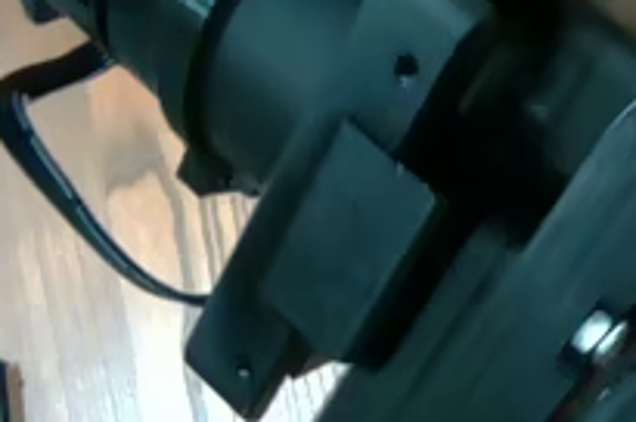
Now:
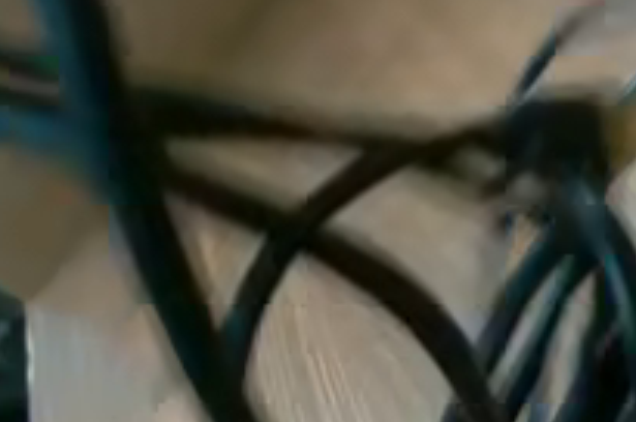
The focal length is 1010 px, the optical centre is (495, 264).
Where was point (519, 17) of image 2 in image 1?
out of view
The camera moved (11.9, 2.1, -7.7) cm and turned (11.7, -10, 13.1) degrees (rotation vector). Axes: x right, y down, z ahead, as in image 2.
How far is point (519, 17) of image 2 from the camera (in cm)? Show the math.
Same point in image 1: out of view, so can't triangulate
Depth ≈ 59.6 cm
